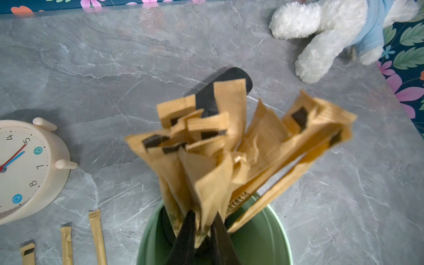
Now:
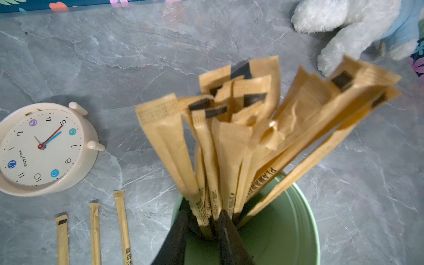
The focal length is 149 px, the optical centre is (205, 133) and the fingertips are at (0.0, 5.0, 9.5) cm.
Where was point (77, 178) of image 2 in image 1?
[45, 201]
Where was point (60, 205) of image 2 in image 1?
[26, 232]
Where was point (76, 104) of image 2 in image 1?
[42, 120]
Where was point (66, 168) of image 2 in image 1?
[31, 192]
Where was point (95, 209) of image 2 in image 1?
[68, 233]
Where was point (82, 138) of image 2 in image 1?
[49, 157]
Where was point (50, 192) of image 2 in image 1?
[13, 220]
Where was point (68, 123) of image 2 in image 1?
[33, 142]
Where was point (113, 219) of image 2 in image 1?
[88, 243]
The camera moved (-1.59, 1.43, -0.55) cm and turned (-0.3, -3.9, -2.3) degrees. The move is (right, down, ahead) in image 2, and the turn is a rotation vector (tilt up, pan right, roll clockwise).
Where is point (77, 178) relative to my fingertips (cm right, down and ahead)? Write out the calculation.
In image 1: (45, 201)
Lens distortion: small
Corrected for the turn = (45, 201) rotated by (0.3, 3.9, 2.3) degrees = (63, 190)
Parallax in x = 63 − 77 = -14 px
Pixels from centre = 63 − 205 = -142 px
Depth = (focal length × move right − pixels from centre × move ahead) / parallax = (149 × (-1.59) − (-142) × (-0.55)) / (-14) = (-236.91 − 78.1) / (-14) = -315.01 / (-14) = 22.5 cm
Right of the camera ≈ -19.4 cm
Down from the camera ≈ 6.4 cm
From the fingertips = (right, down, depth) − fingertips = (-19.4, 6.4, 22.5) − (0.0, 5.0, 9.5) = (-19.4, 1.4, 13.0) cm
If I closed now, would that point be between the fingertips? no
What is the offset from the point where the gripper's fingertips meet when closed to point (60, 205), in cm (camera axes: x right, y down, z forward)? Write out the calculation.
In image 1: (26, 232)
Lens distortion: small
Corrected for the turn = (26, 232) rotated by (0.3, 3.9, 2.3) degrees = (46, 217)
Parallax in x = 46 − 60 = -14 px
Pixels from centre = 46 − 205 = -159 px
Depth = (focal length × move right − pixels from centre × move ahead) / parallax = (149 × (-1.59) − (-159) × (-0.55)) / (-14) = (-236.91 − 87.45) / (-14) = -324.36 / (-14) = 23.2 cm
Right of the camera ≈ -22.6 cm
Down from the camera ≈ 10.6 cm
From the fingertips = (right, down, depth) − fingertips = (-22.6, 10.6, 23.2) − (0.0, 5.0, 9.5) = (-22.6, 5.6, 13.7) cm
If I closed now, would that point be between the fingertips? no
